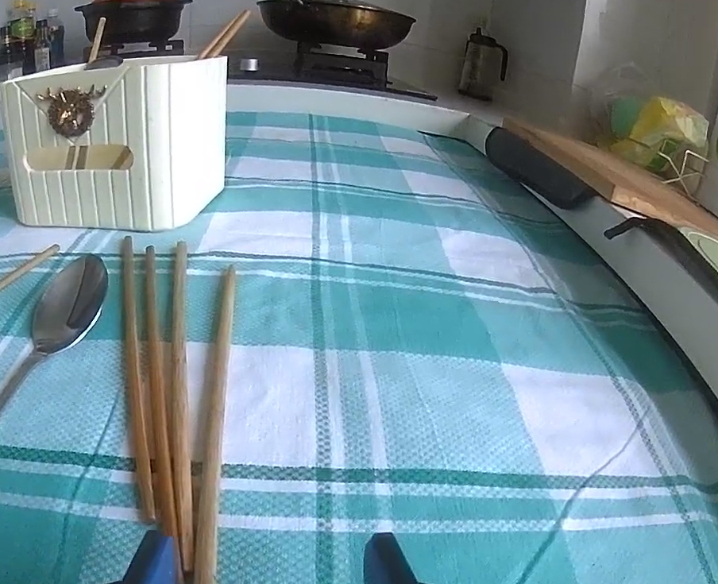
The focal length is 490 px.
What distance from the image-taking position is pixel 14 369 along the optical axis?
0.631ft

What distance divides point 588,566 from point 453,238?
286 mm

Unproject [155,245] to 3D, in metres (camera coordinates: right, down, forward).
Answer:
(-0.137, -0.036, 0.316)

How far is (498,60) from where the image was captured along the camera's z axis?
110.7 centimetres

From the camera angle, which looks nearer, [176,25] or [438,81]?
[176,25]

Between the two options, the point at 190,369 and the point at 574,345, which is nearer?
the point at 190,369

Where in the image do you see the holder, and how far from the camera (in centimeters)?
[117,156], 31.0 centimeters

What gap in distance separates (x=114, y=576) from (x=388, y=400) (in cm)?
13.7

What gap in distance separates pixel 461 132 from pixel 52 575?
0.807 meters

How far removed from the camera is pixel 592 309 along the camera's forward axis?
347 mm

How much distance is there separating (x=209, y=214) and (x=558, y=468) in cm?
30.5

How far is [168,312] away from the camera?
9.76 inches

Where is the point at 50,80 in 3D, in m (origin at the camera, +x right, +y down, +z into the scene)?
(-0.202, -0.166, 0.275)

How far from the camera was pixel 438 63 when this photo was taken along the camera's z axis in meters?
1.253

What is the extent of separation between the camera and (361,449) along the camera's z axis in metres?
0.187

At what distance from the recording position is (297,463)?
0.176m

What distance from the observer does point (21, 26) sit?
894 mm

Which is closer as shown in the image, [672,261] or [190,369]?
[190,369]
